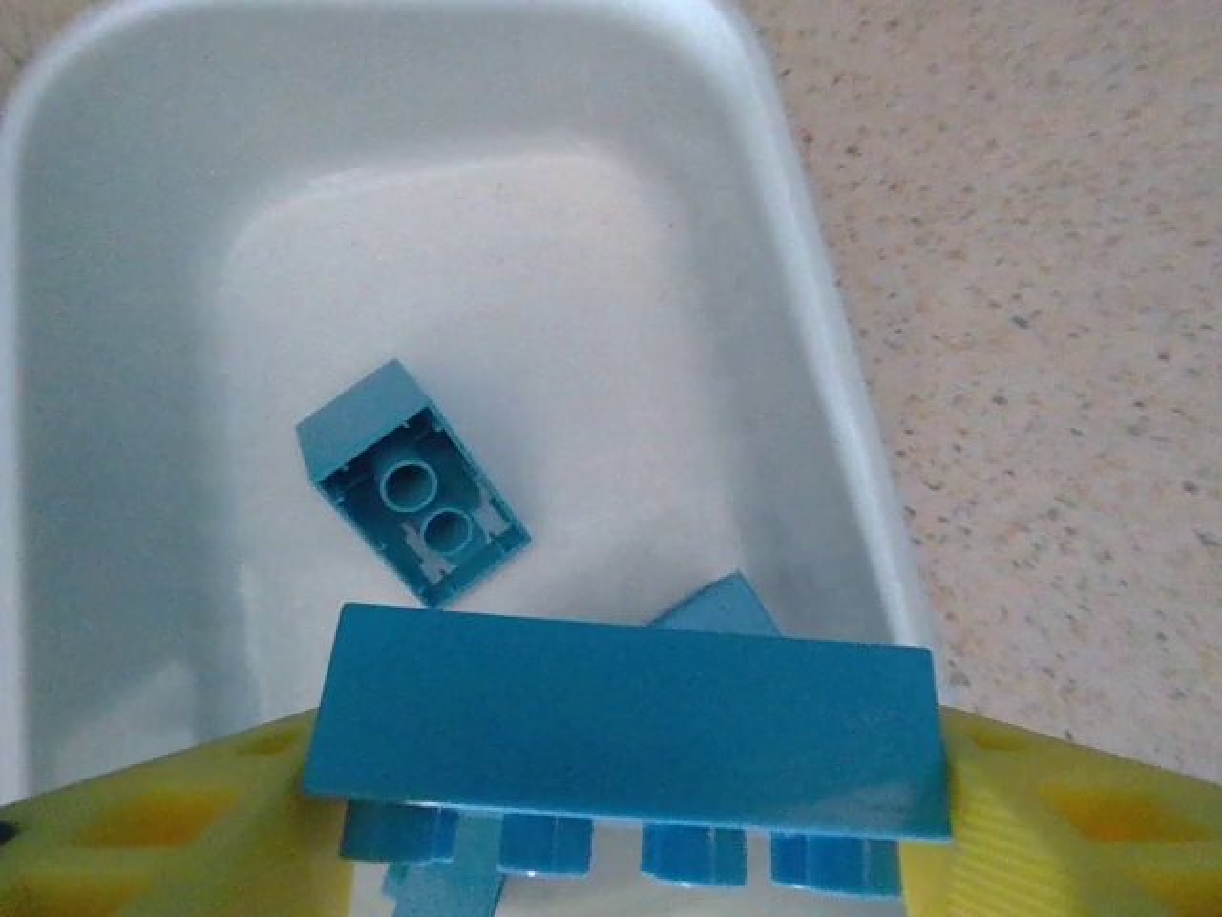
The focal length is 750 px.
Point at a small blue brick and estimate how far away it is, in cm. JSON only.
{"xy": [384, 453], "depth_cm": 17.4}
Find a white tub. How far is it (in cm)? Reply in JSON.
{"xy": [541, 201], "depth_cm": 21.6}
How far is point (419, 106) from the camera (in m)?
0.199
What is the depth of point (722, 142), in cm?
17.5
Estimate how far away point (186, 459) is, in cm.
18.8
